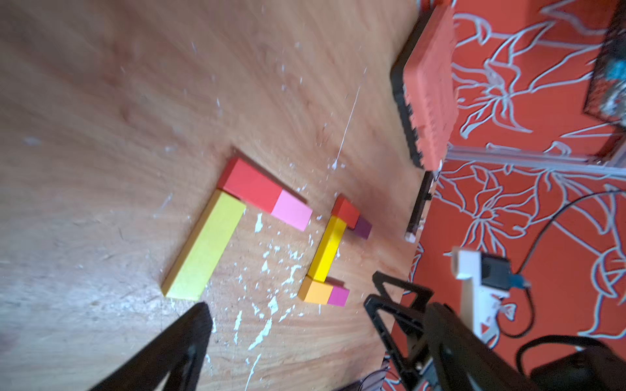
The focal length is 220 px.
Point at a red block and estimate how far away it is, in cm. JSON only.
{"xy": [242, 181], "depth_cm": 20.4}
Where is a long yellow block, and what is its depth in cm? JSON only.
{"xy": [205, 246], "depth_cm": 19.0}
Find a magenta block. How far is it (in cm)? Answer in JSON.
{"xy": [292, 210], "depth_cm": 25.7}
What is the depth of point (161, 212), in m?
0.173
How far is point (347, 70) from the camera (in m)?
0.309
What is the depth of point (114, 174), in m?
0.149
